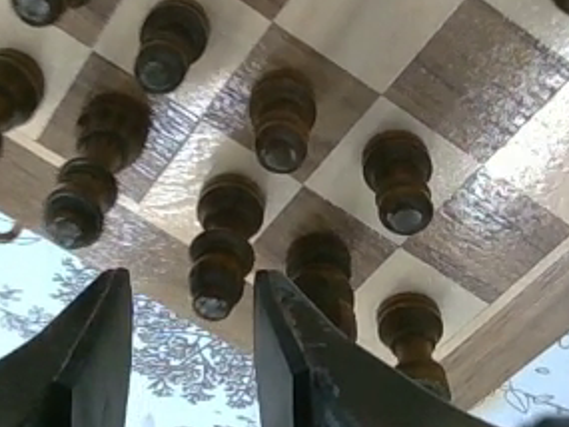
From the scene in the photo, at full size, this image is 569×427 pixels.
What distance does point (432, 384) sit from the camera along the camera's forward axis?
0.188 metres

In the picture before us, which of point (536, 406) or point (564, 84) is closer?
point (564, 84)

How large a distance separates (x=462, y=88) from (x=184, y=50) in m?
0.065

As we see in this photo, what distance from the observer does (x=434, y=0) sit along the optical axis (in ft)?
0.563

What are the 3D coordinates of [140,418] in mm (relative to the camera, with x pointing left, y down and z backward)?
(52, 73, -277)

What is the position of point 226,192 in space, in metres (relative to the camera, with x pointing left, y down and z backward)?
(0.014, -0.005, -0.192)

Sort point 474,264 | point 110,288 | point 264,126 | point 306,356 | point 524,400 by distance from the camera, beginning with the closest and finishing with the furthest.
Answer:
1. point 306,356
2. point 110,288
3. point 264,126
4. point 474,264
5. point 524,400

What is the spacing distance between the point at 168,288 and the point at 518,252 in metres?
0.092

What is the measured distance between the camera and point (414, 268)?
0.689 ft

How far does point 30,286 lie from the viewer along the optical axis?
0.247 m

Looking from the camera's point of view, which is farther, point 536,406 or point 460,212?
point 536,406

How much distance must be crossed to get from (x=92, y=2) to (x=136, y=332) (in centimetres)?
12.1

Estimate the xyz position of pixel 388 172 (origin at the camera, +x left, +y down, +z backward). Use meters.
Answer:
(-0.023, -0.009, -0.181)

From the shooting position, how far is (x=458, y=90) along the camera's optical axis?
0.183 meters

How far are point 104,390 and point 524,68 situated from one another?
0.115 metres

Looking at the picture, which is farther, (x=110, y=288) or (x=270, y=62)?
(x=270, y=62)

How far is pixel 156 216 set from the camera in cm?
20.3

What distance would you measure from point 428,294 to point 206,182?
67 millimetres

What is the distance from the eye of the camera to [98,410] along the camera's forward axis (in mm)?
120

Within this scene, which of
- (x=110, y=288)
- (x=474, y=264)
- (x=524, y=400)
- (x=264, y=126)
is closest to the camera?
(x=110, y=288)

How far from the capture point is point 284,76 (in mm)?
181

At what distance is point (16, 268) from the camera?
244 mm

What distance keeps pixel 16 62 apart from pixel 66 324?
86mm
